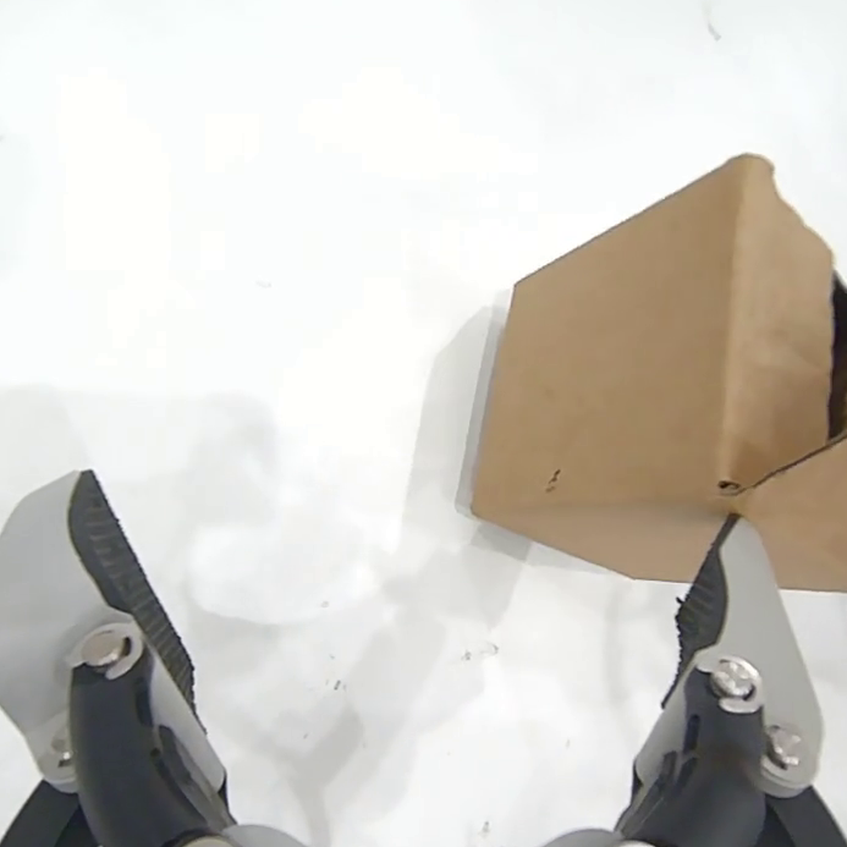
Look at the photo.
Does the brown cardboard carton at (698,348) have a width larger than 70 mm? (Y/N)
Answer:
Y
